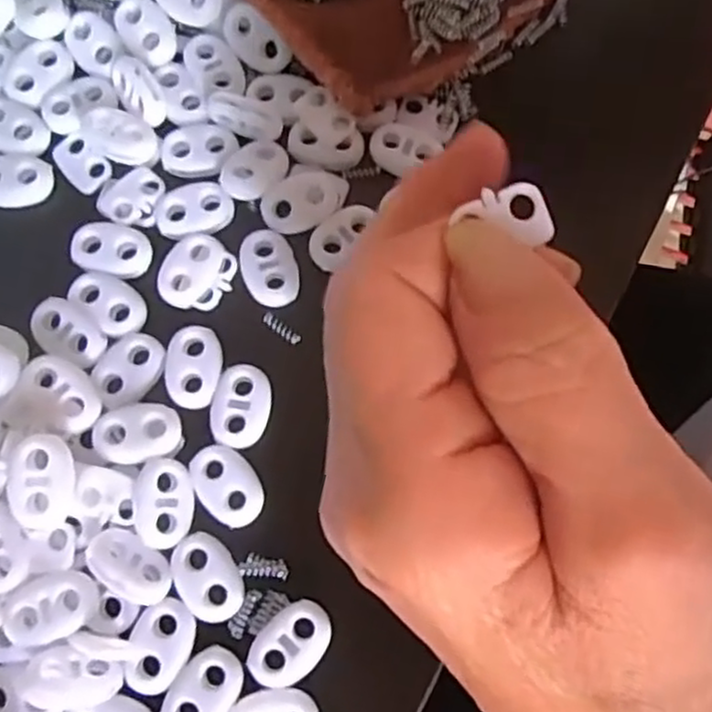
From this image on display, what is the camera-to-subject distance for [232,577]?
18.7 cm

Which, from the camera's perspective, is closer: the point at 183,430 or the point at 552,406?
the point at 552,406

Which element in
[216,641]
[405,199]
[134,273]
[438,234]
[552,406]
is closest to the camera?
[552,406]

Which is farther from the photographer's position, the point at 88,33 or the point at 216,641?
the point at 88,33

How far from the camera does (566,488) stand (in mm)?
108

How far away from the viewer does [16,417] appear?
0.189 m

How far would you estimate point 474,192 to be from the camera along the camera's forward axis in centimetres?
15.9

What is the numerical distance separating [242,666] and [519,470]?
106 millimetres

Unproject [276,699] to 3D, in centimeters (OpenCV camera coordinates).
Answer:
(-1.9, 8.4, 17.9)

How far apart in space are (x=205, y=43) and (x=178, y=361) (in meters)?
0.098

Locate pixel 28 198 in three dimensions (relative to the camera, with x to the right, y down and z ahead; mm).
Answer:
(-96, -46, 215)

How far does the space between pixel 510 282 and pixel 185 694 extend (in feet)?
0.421

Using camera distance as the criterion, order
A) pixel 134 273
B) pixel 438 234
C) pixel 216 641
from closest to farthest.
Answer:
pixel 438 234 < pixel 216 641 < pixel 134 273

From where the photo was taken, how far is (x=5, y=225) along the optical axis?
0.214 meters

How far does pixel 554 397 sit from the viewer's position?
11.0 cm

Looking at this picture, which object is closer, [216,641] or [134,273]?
[216,641]

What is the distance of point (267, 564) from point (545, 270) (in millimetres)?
108

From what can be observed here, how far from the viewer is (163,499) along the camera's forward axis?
188 millimetres

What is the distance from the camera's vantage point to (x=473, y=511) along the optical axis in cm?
11.0

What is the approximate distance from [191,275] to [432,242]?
96mm

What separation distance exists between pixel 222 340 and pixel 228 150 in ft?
0.189

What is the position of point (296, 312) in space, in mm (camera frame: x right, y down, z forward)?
(-17, -12, 208)

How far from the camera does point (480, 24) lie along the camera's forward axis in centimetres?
22.9
